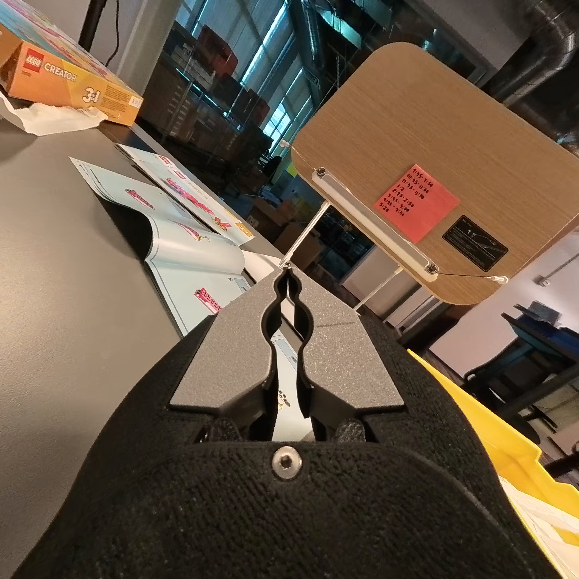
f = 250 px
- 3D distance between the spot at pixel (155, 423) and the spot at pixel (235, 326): 4 centimeters
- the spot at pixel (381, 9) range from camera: 270 centimeters
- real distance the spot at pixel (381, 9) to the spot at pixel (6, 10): 386 centimeters
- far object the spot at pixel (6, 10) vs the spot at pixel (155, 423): the spot at pixel (6, 10)
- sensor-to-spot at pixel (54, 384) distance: 12 centimeters
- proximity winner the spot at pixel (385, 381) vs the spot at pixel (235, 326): the spot at pixel (385, 381)
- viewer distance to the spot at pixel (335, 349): 8 centimeters
